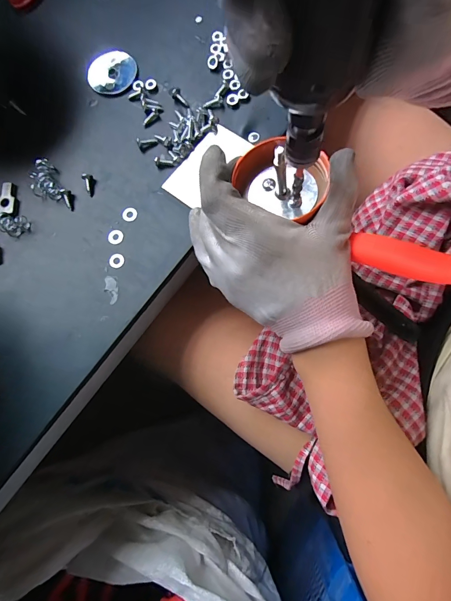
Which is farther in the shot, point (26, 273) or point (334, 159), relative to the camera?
point (26, 273)

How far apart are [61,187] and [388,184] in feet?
1.024

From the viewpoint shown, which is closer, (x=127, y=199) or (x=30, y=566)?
(x=127, y=199)

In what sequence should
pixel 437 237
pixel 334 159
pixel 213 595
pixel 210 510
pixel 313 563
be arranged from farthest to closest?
pixel 313 563, pixel 210 510, pixel 213 595, pixel 437 237, pixel 334 159

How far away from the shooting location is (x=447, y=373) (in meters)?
0.264

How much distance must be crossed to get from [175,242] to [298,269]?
0.119 metres

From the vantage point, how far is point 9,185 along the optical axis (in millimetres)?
300

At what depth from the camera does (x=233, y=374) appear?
307mm

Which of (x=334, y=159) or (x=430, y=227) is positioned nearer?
(x=334, y=159)

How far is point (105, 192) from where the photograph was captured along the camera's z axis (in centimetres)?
29.2

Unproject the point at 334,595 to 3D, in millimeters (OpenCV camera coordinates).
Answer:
(140, 378, 429)

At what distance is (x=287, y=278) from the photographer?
19.7 cm

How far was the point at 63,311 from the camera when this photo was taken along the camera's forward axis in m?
0.274

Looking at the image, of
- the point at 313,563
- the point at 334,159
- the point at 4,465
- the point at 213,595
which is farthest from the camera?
the point at 313,563

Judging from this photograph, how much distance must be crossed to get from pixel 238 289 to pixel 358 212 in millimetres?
206

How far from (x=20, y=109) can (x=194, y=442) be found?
0.601m

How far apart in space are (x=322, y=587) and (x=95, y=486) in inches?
14.01

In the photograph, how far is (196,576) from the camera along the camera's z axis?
369mm

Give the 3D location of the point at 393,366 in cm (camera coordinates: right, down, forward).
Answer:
(13.9, 5.4, 27.6)

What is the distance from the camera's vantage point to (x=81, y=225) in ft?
0.944

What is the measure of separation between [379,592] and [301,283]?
21.2cm

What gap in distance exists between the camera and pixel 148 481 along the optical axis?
1.550ft

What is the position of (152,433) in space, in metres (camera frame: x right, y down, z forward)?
(-0.140, 0.255, 0.641)
